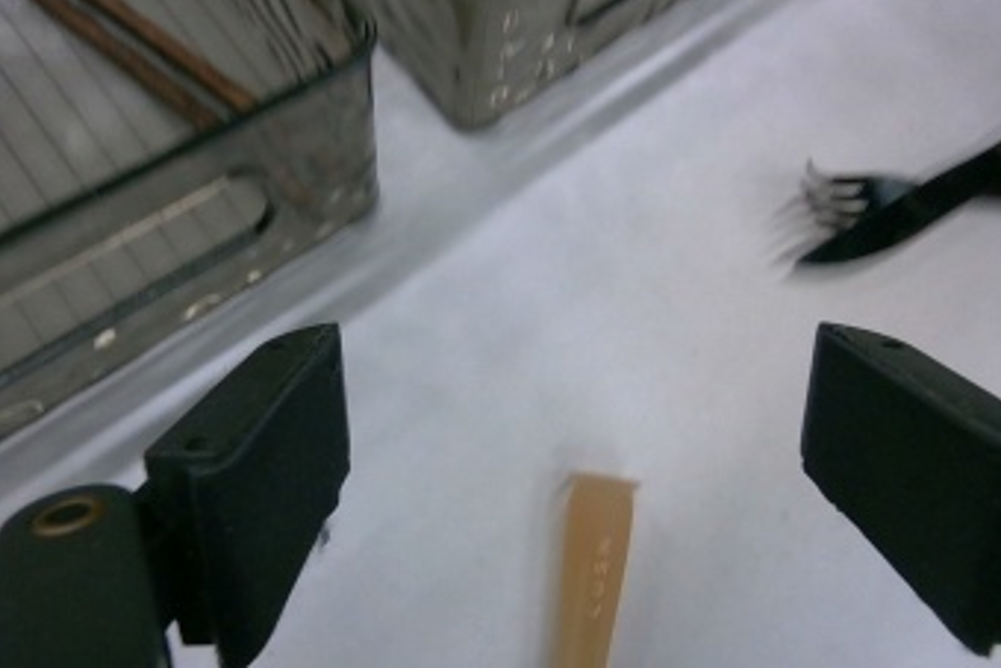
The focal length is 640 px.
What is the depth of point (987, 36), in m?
0.264
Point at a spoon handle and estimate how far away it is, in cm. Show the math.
Location: (596, 566)
Edge pixels: (560, 568), (624, 575)
Span in the image = sqrt((624 - 560)^2 + (575 - 568)^2) = 64 px
True span ≈ 1.8 cm
Depth = focal length * true span / span in the image = 640 * 1.8 / 64 = 18.0 cm
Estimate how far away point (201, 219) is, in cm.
13.9
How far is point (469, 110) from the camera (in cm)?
20.0
